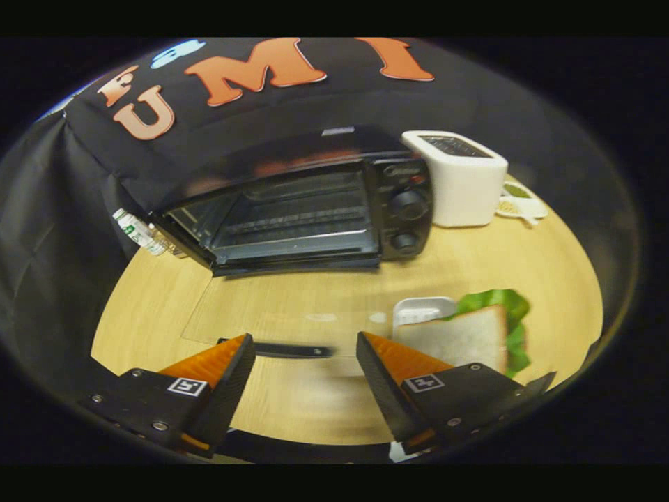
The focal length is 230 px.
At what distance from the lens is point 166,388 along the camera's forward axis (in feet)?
0.181

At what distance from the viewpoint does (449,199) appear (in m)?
0.307

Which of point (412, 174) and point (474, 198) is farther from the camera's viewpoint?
point (474, 198)

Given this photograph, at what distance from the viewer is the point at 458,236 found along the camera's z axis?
1.161ft

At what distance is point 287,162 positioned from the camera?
0.787 ft

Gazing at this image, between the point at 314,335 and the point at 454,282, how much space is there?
21.5cm

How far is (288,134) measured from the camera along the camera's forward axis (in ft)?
1.725

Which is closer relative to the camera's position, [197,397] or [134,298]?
[197,397]

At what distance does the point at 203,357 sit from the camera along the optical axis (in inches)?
3.79

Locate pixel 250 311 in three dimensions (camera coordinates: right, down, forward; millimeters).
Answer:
(-132, 110, 334)

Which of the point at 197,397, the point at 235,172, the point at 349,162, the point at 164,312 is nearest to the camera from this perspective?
the point at 197,397

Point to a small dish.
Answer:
(523, 202)

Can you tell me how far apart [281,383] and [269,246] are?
0.818ft

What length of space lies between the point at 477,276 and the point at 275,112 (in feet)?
1.945

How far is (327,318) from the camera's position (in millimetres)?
299

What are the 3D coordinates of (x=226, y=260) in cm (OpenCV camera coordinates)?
(-19.9, 1.9, 38.8)

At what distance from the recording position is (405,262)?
13.34 inches

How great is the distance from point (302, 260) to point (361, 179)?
18.4 centimetres
